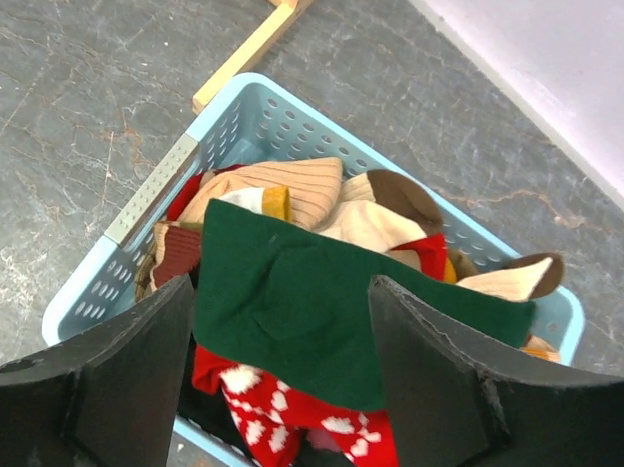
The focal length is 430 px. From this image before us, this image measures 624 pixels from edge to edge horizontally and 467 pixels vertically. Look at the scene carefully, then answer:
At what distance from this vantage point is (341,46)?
408 mm

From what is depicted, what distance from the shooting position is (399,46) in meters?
0.426

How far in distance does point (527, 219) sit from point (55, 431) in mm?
439

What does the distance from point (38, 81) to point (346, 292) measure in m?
0.300

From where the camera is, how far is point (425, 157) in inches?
16.04

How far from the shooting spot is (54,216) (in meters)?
0.310

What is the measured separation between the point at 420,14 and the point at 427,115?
0.112 metres

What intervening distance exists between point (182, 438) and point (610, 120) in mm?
472

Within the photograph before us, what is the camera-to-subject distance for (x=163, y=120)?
13.70 inches

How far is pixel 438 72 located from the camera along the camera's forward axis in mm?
432

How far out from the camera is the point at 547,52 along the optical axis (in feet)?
1.379

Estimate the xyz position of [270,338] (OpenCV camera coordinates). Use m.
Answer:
(-0.021, 0.052, 0.214)

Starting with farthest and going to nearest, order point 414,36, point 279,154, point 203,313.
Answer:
point 414,36 → point 279,154 → point 203,313

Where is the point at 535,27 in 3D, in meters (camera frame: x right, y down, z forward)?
(0.205, -0.190, 0.410)

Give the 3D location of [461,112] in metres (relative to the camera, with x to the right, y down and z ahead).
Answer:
(0.144, -0.118, 0.429)

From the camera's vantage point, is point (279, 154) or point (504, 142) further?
point (504, 142)

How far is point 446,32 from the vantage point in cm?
44.9

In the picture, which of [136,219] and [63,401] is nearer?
[63,401]

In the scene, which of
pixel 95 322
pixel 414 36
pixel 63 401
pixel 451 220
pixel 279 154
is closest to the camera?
pixel 63 401

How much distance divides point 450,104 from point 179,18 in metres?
0.263

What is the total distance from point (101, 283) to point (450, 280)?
0.227 m

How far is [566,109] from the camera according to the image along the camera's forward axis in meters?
0.448

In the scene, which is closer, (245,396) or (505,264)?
(245,396)
